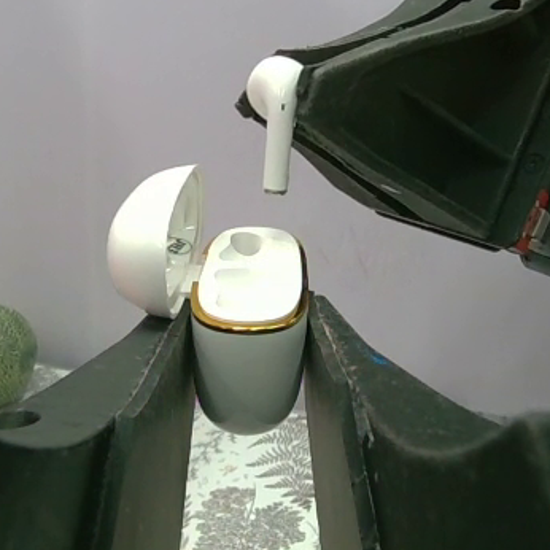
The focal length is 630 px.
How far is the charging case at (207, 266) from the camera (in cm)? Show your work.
Real size: about 5.3 cm
Edges: (146, 179), (298, 393)
Apparent size = sqrt((298 - 146)^2 + (393 - 179)^2) = 262 px
Distance from the camera = focal length * real size / apparent size = 630 * 5.3 / 262 = 12.7 cm
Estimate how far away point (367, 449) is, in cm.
6.4
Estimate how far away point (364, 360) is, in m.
0.099
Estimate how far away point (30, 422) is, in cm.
7.2
